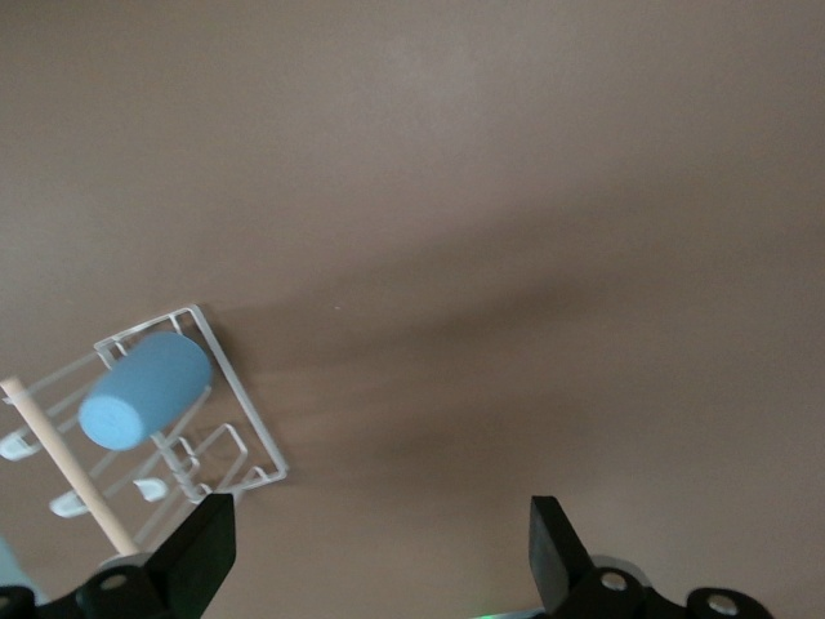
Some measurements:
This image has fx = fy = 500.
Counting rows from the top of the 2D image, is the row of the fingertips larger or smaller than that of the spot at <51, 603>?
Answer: Smaller.
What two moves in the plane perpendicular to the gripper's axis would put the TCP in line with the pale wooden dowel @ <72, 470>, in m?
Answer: Left 0.278 m / down 0.089 m.
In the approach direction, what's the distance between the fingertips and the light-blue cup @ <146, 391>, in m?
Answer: 0.267 m.
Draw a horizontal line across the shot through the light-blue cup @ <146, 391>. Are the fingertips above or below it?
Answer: Below.
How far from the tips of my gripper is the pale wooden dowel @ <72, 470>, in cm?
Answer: 38.0 cm.
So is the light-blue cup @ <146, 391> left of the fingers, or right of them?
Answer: Left.
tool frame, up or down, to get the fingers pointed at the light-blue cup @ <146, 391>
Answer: Down.
